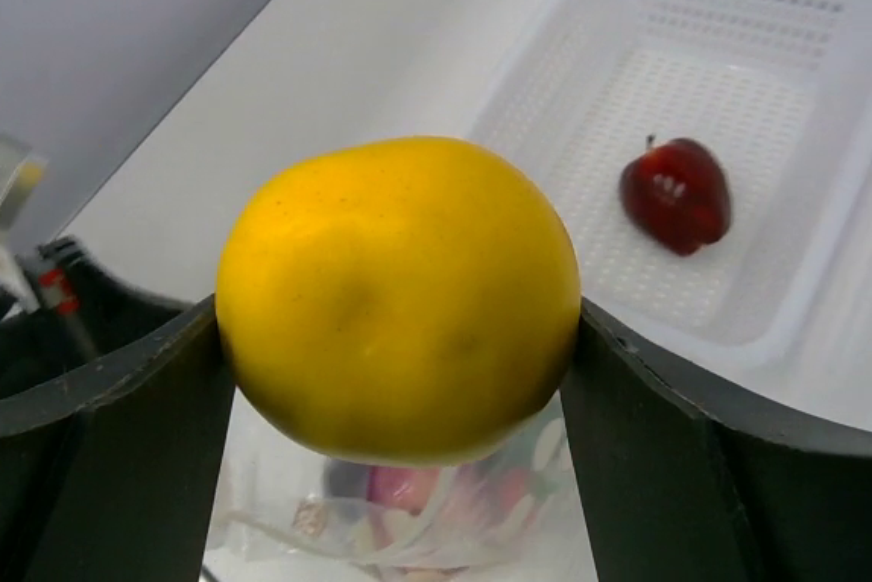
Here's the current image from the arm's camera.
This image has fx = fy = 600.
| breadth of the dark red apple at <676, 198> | 8.4 cm |
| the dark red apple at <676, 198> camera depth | 42.9 cm |
